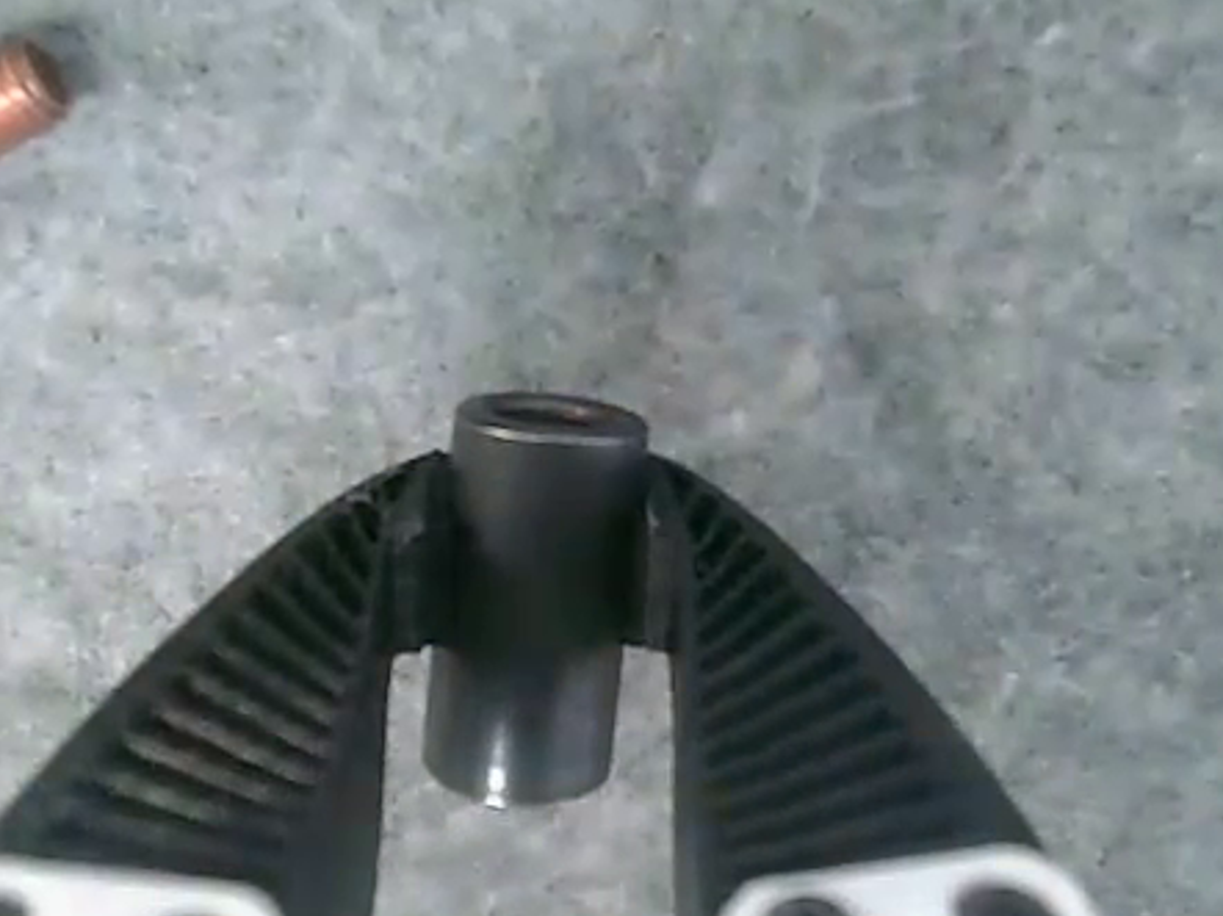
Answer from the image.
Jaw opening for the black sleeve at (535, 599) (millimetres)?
18 millimetres
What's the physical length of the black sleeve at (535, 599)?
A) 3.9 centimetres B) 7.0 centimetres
A
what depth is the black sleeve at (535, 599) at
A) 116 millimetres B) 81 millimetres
A
